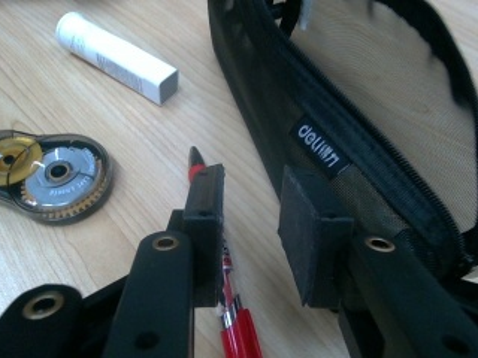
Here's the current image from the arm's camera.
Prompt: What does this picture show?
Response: It shows a black gripper over a wooden-looking surface with a red pen, a dark mesh pouch, a correction tape roller and a slim white object.

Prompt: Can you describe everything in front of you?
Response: I'm looking at a light wood-grain surface with a dark zippered mesh pouch on the right and a red pen lying between my black gripper fingers. On the left are a correction tape roller with visible gears and, above it, a small white object with a rounded end and a boxy end.

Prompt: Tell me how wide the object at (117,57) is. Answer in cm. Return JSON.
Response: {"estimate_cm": 2.5}

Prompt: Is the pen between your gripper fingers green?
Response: No, it's red.

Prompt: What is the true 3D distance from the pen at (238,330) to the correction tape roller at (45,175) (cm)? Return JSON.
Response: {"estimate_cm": 11.5}

